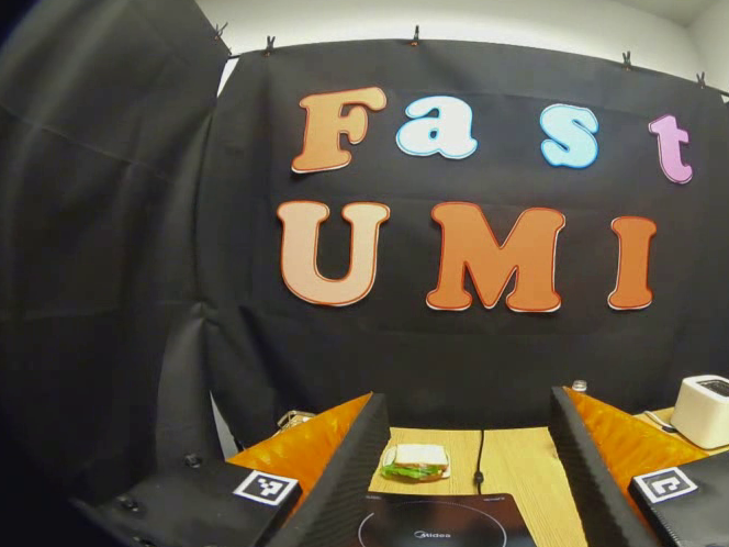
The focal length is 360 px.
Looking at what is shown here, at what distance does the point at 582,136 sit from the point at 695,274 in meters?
0.575

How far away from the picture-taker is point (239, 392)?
1005mm

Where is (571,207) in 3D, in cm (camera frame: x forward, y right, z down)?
(78.5, 53.4, -19.4)

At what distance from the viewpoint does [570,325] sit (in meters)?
0.794

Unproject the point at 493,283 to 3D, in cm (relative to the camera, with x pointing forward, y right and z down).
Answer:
(84.6, 32.4, 3.4)

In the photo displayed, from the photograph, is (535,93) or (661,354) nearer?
(661,354)

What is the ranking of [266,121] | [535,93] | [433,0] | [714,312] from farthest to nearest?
[433,0]
[266,121]
[535,93]
[714,312]

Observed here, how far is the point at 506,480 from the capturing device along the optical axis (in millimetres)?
560

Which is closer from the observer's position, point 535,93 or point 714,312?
point 714,312

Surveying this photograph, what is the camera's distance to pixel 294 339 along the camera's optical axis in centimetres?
100.0

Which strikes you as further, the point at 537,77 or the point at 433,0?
the point at 433,0

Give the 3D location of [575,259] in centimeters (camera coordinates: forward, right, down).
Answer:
(78.3, 53.7, -3.2)

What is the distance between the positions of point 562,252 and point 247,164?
0.957 meters

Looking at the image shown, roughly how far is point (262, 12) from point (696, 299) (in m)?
2.347

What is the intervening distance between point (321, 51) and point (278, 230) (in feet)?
2.345

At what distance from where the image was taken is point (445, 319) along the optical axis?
0.883 meters

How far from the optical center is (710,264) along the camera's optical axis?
63.3cm

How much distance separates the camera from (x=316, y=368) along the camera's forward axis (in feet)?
3.265

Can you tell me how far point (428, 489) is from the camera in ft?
1.854

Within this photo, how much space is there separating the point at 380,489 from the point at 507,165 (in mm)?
932

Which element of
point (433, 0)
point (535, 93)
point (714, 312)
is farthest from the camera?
point (433, 0)

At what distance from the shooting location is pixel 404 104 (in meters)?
0.913

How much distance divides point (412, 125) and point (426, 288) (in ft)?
1.702
